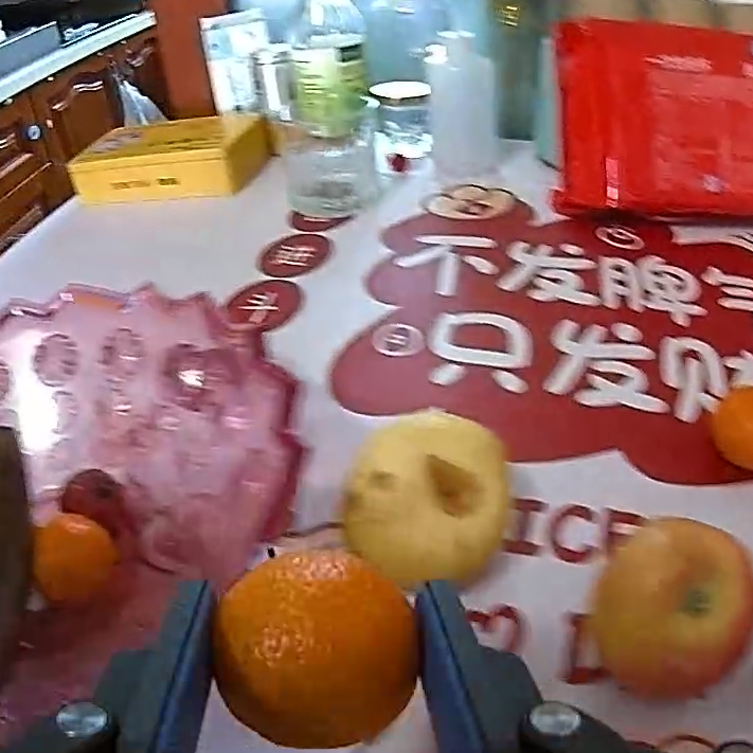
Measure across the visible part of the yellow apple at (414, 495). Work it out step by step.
Actual size: about 6.4 cm
Edges: (348, 470), (506, 530)
Size in pixels = sqrt((506 - 348)^2 + (530 - 470)^2) = 169 px
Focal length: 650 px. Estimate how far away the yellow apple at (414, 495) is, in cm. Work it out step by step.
Depth = focal length * actual size / size in pixels = 650 * 6.4 / 169 = 24.6 cm
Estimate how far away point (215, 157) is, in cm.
54.0
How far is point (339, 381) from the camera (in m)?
0.361
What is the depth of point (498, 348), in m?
0.365
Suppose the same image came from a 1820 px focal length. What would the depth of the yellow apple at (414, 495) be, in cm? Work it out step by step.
Depth = focal length * actual size / size in pixels = 1820 * 6.4 / 169 = 68.9 cm
